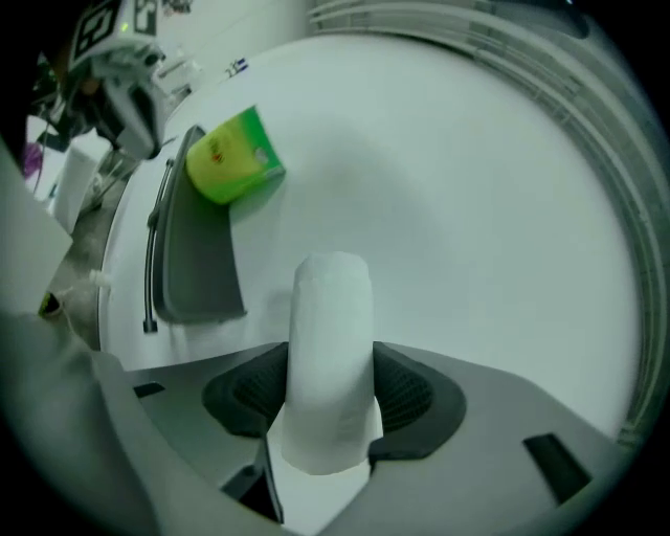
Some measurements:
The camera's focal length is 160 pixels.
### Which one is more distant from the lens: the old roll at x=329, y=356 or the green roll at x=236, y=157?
green roll

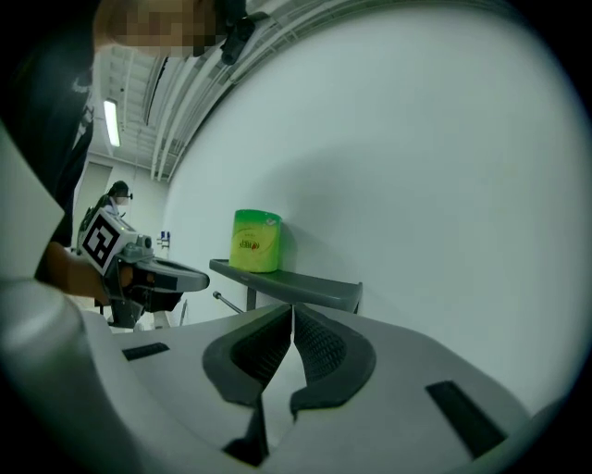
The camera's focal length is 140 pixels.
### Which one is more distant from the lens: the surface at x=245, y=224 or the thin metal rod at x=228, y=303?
thin metal rod at x=228, y=303

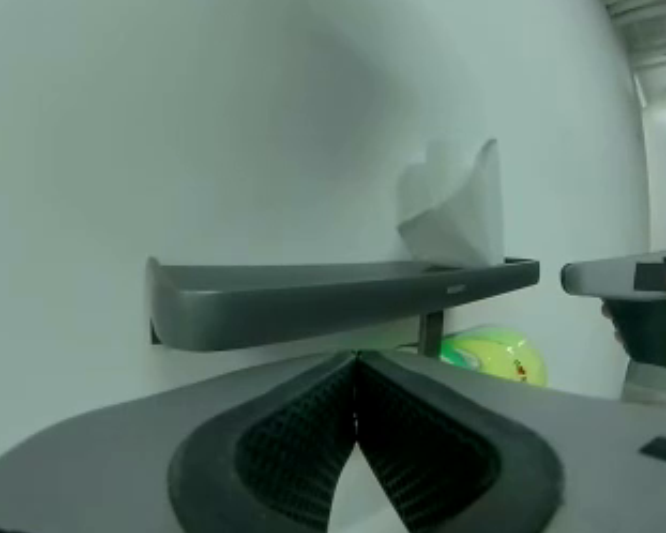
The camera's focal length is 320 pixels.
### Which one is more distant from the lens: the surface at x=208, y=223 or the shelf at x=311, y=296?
surface at x=208, y=223

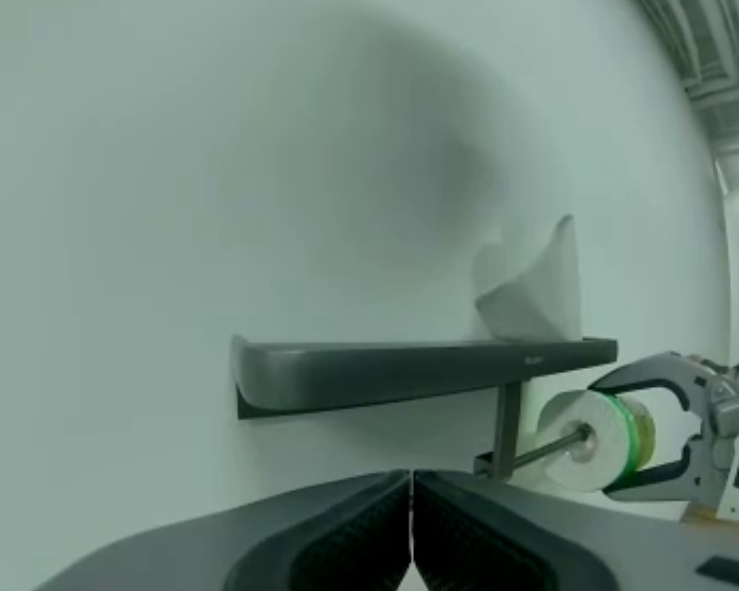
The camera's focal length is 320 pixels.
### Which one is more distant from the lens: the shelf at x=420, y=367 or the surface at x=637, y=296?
surface at x=637, y=296

